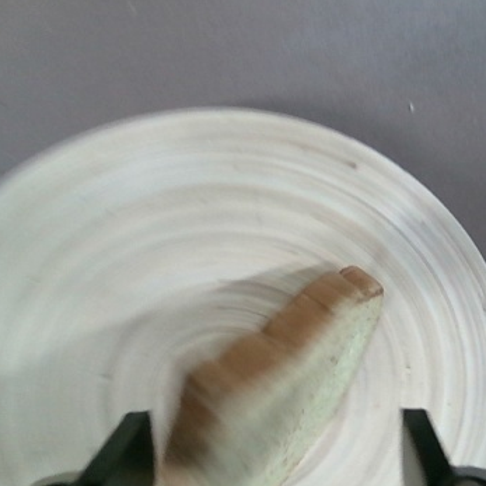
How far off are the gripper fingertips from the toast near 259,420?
0.2 inches
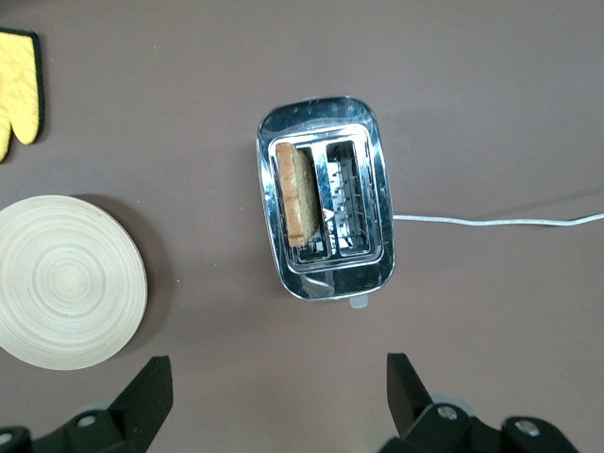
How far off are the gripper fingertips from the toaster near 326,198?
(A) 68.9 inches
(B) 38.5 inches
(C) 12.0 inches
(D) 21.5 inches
C
